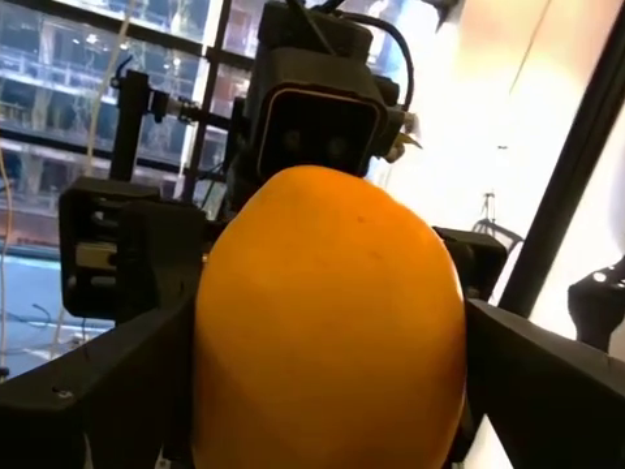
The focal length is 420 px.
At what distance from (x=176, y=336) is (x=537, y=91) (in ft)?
7.346

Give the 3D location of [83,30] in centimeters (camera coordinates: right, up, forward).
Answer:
(-137.9, 123.1, 244.5)

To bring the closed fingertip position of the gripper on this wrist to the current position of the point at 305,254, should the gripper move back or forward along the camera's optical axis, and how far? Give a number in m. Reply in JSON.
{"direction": "back", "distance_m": 0.021}

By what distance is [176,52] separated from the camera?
259.1 centimetres

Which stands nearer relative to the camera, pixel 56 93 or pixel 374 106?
pixel 374 106

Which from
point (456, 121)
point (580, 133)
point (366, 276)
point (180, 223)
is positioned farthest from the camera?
point (456, 121)

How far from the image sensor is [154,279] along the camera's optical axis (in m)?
0.132

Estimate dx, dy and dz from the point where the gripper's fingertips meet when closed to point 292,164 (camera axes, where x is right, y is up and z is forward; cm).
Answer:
(-1.1, 5.0, 6.9)

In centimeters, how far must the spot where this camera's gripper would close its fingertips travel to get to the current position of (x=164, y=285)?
5.4

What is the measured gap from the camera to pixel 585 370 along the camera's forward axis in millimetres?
69

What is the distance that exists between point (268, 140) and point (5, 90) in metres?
2.989

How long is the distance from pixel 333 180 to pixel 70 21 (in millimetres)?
2998

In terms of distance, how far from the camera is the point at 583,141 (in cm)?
50.9

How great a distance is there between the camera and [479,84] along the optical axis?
7.440 feet

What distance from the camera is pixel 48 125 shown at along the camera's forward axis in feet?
8.305

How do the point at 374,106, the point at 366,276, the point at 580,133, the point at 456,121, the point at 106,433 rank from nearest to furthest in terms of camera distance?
the point at 106,433 → the point at 366,276 → the point at 374,106 → the point at 580,133 → the point at 456,121

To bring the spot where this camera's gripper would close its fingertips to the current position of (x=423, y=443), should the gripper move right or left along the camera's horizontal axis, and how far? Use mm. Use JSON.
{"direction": "right", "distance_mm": 21}

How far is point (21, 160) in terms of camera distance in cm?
252.7

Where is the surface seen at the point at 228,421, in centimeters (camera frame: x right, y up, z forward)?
(-1.8, -3.9, 8.7)

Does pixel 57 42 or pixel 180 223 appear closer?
pixel 180 223

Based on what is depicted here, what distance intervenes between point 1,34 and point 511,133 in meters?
2.822

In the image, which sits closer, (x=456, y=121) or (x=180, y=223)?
(x=180, y=223)

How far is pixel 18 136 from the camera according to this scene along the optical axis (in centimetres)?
248.4

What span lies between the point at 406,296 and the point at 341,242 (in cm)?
1.8

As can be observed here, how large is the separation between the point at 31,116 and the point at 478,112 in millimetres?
2608

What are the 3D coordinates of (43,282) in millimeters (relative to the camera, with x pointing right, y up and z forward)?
(-1613, -285, 2405)

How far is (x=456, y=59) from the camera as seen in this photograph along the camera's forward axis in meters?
2.416
